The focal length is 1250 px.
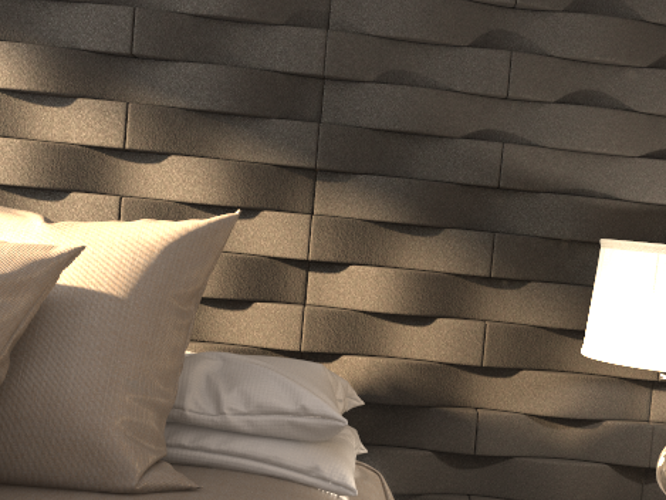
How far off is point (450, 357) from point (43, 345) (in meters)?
0.99

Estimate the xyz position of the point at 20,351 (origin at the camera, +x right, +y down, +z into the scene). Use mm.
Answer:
(-486, 163, 2070)

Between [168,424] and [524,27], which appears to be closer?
[168,424]

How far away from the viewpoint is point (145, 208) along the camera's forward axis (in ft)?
9.09

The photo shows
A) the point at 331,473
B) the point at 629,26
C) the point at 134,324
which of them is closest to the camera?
the point at 134,324

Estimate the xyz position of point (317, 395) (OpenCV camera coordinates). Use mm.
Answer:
(-28, 270, 2338)

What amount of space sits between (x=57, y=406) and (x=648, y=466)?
1.35 metres

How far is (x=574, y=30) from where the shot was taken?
2731 mm

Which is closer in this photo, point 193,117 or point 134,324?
point 134,324

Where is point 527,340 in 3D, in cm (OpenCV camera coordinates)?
(43, 20, 276)

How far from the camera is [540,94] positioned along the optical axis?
2740 mm

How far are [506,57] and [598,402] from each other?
2.60 ft

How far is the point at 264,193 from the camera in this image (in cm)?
277

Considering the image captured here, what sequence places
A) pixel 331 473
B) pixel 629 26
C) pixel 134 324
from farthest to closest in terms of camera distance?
pixel 629 26, pixel 331 473, pixel 134 324

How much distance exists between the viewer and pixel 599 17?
272 centimetres

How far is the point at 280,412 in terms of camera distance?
2.32m

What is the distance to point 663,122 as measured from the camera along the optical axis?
9.05 ft

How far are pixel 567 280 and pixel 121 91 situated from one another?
1.05 metres

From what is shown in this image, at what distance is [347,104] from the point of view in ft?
9.12

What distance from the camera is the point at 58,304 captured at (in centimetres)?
211

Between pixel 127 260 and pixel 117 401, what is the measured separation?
0.82 feet

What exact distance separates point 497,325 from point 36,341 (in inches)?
41.8

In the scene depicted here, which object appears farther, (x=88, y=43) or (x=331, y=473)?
(x=88, y=43)
